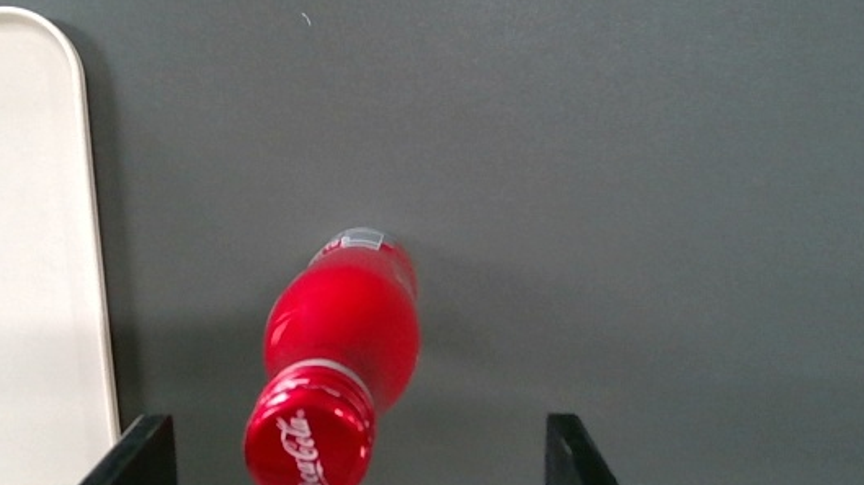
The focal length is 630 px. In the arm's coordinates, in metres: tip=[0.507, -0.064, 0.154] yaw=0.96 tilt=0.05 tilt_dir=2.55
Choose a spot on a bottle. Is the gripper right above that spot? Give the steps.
Bottle: at (338, 358)
Spot straight below the gripper: (353, 425)
Offset right in the picture ~ -0.003 m
Offset up in the picture ~ 0.016 m
Picture right, in the arm's axes = (cos(yaw), sin(yaw)) = (cos(0.96), sin(0.96)) = (0.574, 0.819)
Picture up, in the arm's axes = (-sin(yaw), cos(yaw)) = (-0.819, 0.574)
Move = offset right * picture right + offset up * picture up = -0.003 * (0.574, 0.819) + 0.016 * (-0.819, 0.574) = (-0.015, 0.007) m
Goal = tip + move = (0.507, -0.064) + (-0.015, 0.007) = (0.492, -0.057) m
Length of the move = sqrt((-0.015)**2 + 0.007**2) = 0.017 m
Lined up (within 0.02 m)? 0.017 < 0.02, so yes
